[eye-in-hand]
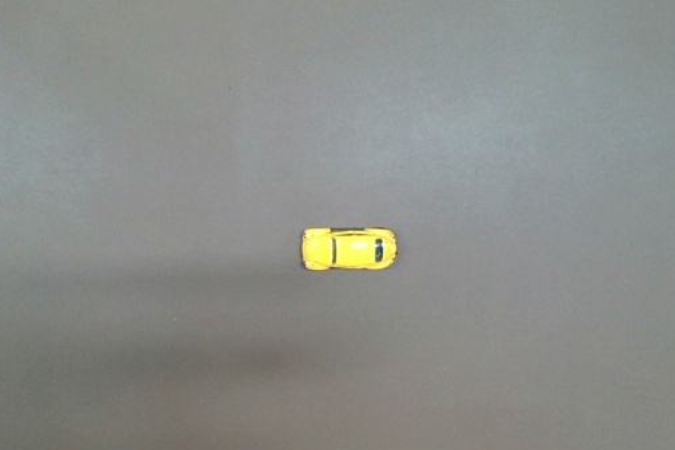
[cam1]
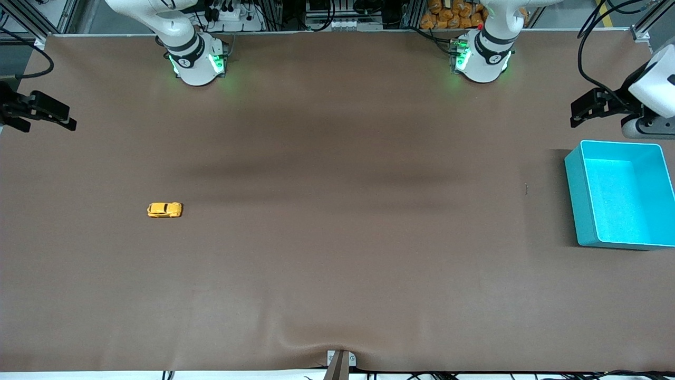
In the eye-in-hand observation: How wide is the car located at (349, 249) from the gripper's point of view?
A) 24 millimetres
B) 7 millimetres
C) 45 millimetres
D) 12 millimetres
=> C
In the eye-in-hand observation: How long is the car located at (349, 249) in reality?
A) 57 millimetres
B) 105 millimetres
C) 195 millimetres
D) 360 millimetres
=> B
